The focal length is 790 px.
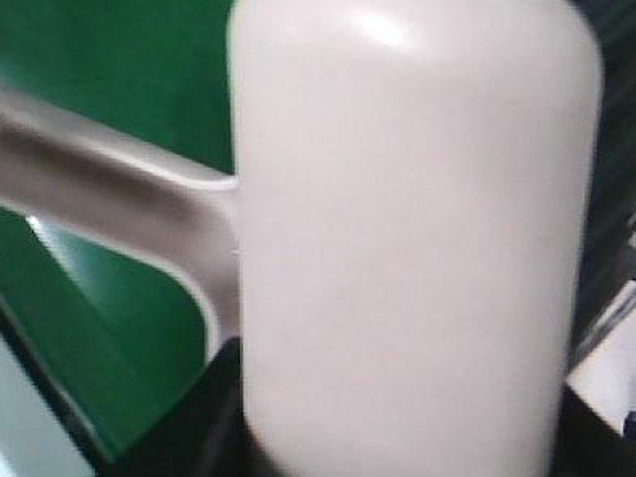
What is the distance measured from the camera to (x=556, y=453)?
85mm

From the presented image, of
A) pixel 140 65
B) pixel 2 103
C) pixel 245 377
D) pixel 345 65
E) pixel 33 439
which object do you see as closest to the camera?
pixel 345 65

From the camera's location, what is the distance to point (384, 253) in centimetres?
7.9

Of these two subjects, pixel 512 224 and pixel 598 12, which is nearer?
pixel 512 224

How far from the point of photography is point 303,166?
8.1 centimetres

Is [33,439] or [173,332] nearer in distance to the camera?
[173,332]

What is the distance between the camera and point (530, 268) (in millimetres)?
83

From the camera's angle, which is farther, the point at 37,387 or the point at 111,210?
the point at 37,387

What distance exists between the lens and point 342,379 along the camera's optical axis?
0.084 m

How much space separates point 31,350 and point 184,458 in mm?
320

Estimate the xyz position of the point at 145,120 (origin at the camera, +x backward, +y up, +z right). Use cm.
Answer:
(-33.4, 4.9, -7.1)

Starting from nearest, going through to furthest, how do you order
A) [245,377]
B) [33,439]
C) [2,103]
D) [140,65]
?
[245,377] → [2,103] → [140,65] → [33,439]

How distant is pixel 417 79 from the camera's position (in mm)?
74

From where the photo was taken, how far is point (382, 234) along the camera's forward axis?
78mm

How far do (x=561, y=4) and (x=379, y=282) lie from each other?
0.035 m

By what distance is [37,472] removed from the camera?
0.362m

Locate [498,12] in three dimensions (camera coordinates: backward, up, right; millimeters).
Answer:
(-76, 22, 18)

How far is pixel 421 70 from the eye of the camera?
2.90 inches

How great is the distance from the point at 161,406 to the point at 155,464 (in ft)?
0.896

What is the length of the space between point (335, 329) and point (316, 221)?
0.011 meters

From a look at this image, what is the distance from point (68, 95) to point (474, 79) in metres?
0.314

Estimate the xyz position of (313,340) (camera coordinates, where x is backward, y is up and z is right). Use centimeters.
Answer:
(-8.5, -1.1, 0.0)
